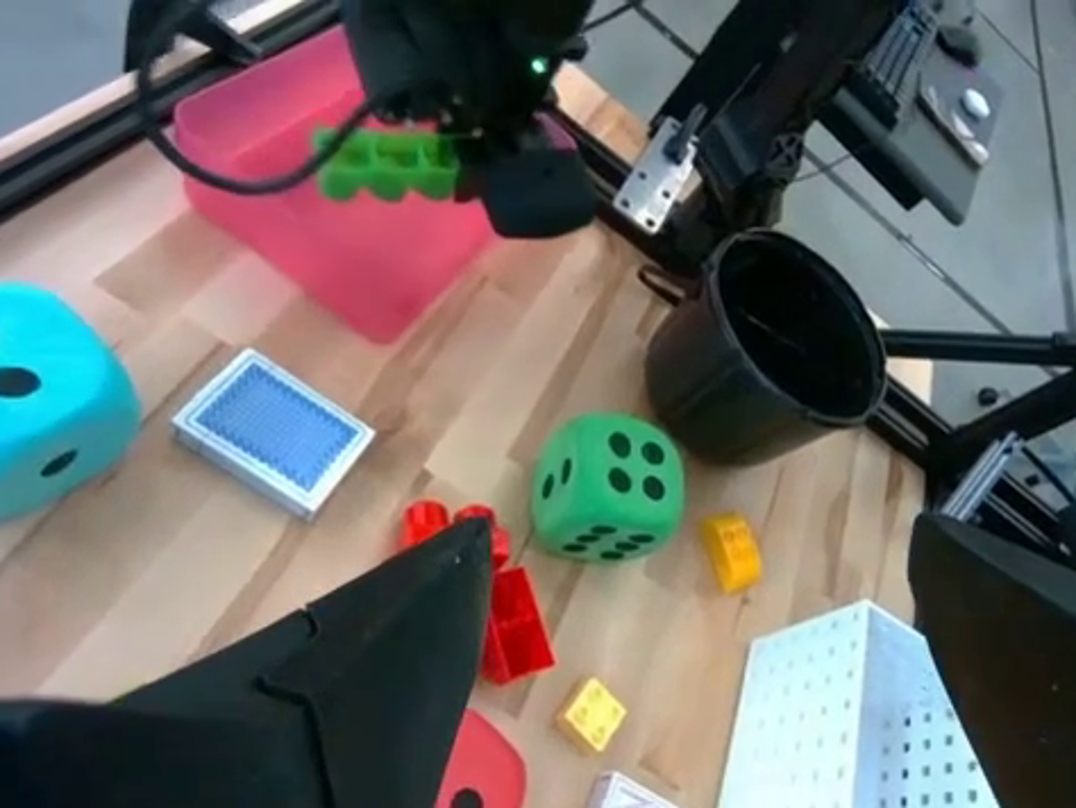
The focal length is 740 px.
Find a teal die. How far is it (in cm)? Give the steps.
Position in the image: (607, 502)
Edge pixels: (534, 486), (684, 486)
Apparent span = 684 - 534 = 150 px
True span ~ 10.2 cm
Depth = focal length * true span / apparent span = 740 * 10.2 / 150 = 50.3 cm
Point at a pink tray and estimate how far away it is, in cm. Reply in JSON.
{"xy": [244, 135], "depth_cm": 51.4}
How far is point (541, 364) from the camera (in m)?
0.583
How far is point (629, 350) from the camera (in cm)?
64.2
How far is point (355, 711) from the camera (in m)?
0.065
